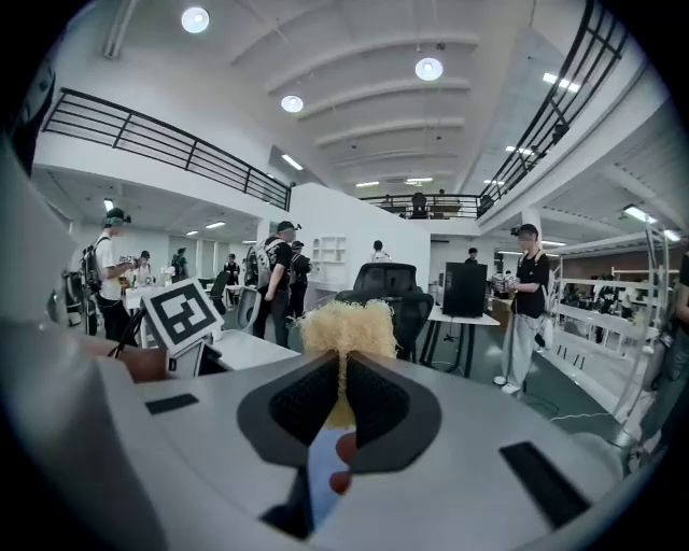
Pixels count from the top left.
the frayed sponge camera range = 0.3 feet
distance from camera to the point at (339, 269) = 12.7 feet
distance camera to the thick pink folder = No thick pink folder in this image
